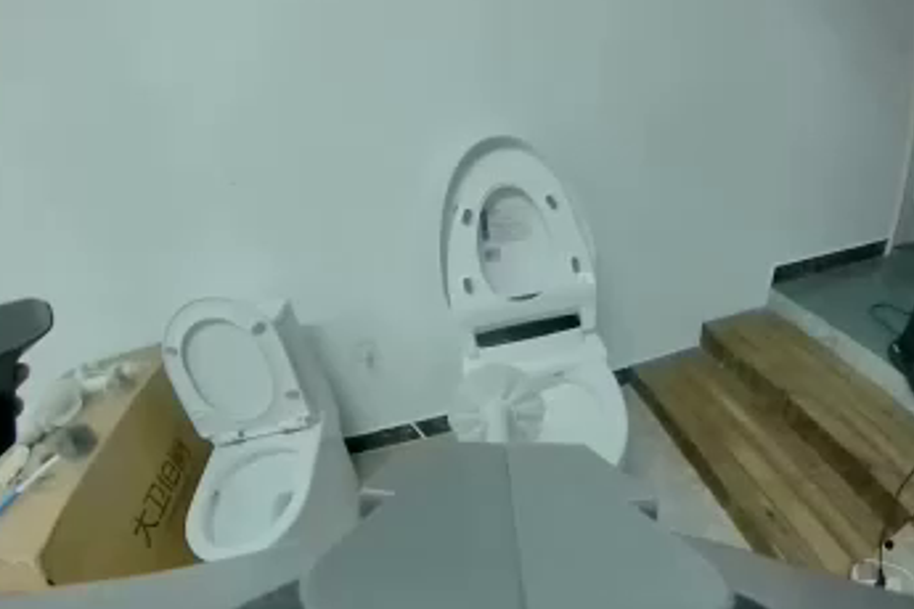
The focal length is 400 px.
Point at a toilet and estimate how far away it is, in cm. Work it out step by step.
Position in the image: (515, 234)
Edge pixels: (450, 309), (595, 298)
Size in the image = sqrt((595 - 450)^2 + (309 - 298)^2) = 145 px
Actual size ≈ 40.2 cm
Distance = focal length * actual size / size in the image = 400 * 40.2 / 145 = 110.9 cm
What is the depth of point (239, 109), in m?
0.858
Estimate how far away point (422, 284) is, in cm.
121.4
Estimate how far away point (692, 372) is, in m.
1.502
